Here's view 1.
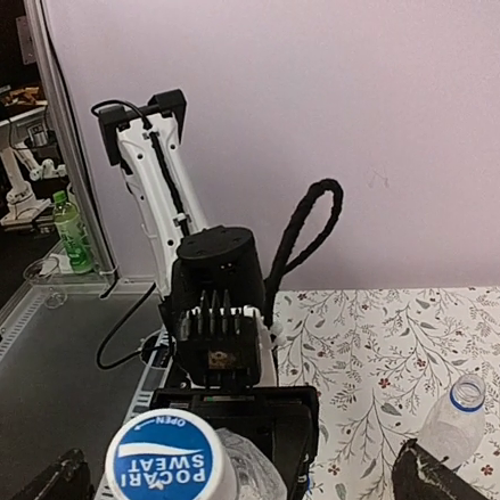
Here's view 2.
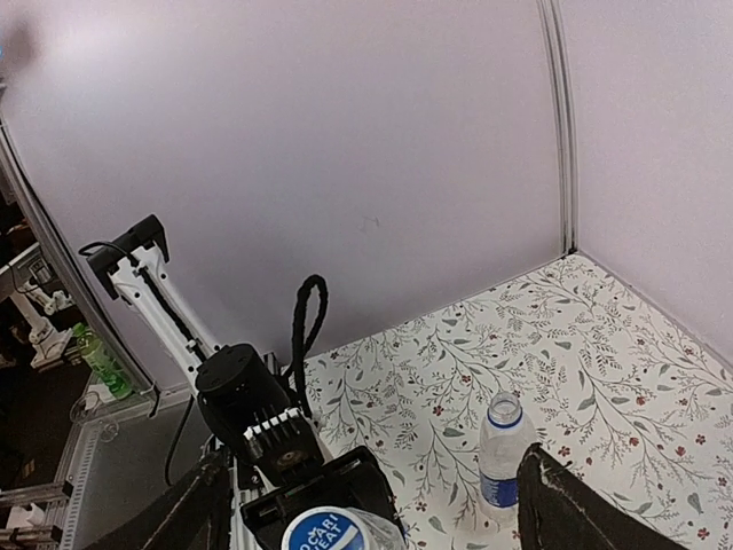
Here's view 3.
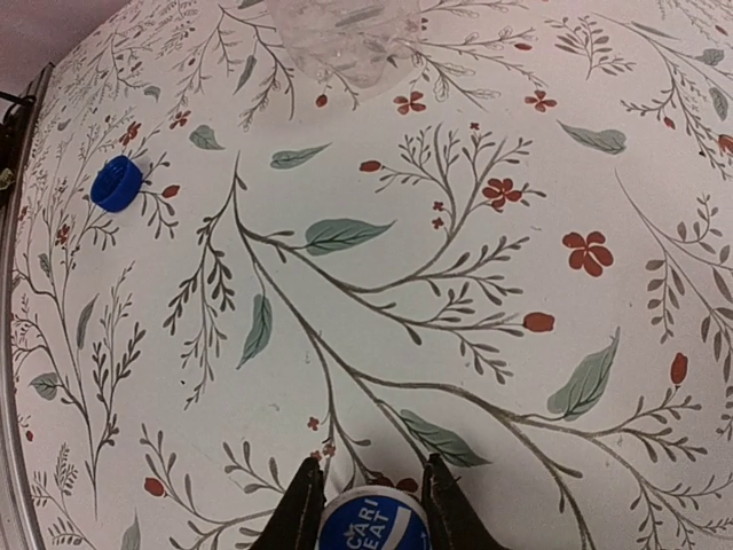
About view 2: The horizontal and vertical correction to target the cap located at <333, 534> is 1 cm left and 3 cm down.
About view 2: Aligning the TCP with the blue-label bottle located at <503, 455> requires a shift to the right.
